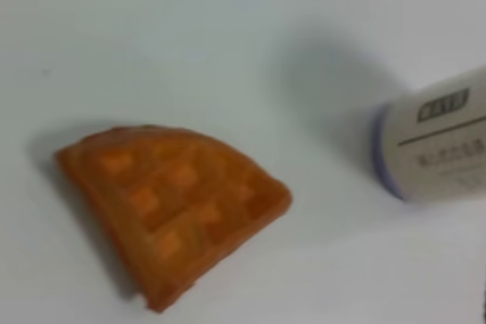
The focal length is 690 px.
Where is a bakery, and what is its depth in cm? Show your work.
Position in the image: (174, 210)
Edges: (140, 127), (224, 257)
Size in pixels = sqrt((224 - 140)^2 + (257 - 127)^2) = 155 px
Physical size: about 6.9 cm
Distance from the camera = focal length * physical size / size in pixels = 690 * 6.9 / 155 = 30.7 cm
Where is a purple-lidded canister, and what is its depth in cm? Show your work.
Position in the image: (458, 134)
Edges: (454, 76), (476, 195)
Size in pixels = sqrt((476 - 454)^2 + (195 - 76)^2) = 121 px
Physical size: about 5.7 cm
Distance from the camera = focal length * physical size / size in pixels = 690 * 5.7 / 121 = 32.5 cm
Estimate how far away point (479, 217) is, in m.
0.395
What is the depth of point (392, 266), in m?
0.360
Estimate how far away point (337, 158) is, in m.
0.370
